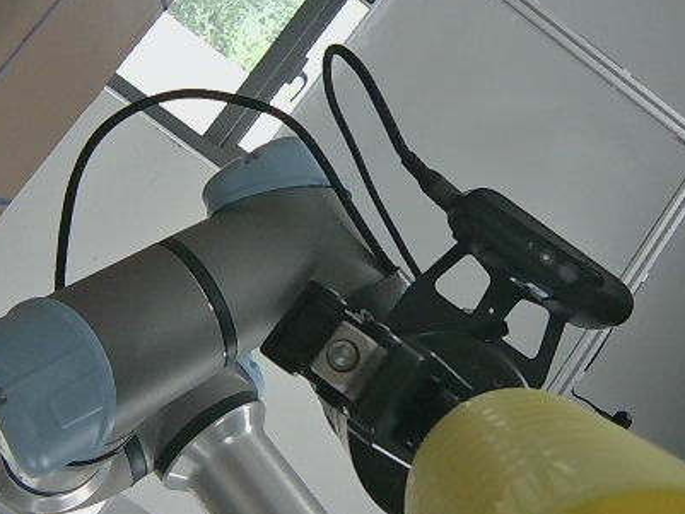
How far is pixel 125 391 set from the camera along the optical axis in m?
0.412

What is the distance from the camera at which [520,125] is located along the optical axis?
2.722m

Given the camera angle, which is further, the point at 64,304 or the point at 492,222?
the point at 64,304

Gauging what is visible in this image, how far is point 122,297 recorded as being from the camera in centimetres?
42.1

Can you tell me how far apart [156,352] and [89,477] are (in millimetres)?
205

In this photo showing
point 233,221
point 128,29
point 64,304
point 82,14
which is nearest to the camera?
point 64,304

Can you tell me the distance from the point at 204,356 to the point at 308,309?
0.453 feet

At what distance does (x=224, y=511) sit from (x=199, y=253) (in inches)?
13.74

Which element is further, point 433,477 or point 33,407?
point 33,407

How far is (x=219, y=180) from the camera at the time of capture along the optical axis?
1.674ft

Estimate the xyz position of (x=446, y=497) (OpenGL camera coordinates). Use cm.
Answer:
(2.1, -4.9, -16.4)

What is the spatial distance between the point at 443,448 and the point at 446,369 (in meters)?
0.121

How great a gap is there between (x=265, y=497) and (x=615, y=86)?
1000mm

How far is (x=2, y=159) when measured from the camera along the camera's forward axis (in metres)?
1.075

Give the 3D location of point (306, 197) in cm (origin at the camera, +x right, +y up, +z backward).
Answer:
(-2.2, 3.8, -49.7)

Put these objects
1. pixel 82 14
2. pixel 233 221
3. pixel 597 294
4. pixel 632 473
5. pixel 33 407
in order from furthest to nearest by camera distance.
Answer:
1. pixel 82 14
2. pixel 233 221
3. pixel 33 407
4. pixel 597 294
5. pixel 632 473

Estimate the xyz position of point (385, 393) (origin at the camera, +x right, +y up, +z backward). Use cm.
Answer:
(1.6, -5.1, -29.9)

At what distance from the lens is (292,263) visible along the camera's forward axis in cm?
47.3

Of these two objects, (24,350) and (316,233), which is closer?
(24,350)

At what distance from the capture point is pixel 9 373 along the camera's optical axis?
15.28 inches

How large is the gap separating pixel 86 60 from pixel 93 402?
81.6cm

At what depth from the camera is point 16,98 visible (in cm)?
96.9

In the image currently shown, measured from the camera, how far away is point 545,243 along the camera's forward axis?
34.4 centimetres
